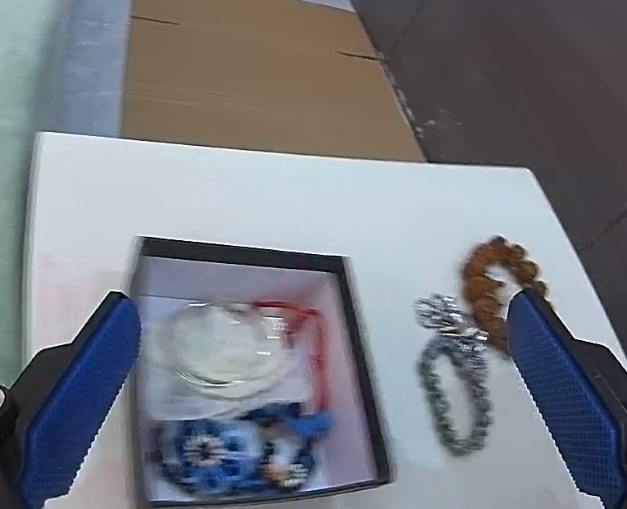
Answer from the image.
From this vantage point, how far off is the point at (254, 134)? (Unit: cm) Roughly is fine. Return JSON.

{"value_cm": 100}

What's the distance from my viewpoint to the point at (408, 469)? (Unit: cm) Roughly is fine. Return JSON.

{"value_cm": 27}

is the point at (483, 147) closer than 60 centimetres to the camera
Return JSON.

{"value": false}

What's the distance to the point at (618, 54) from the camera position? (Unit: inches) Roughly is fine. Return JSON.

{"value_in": 27}

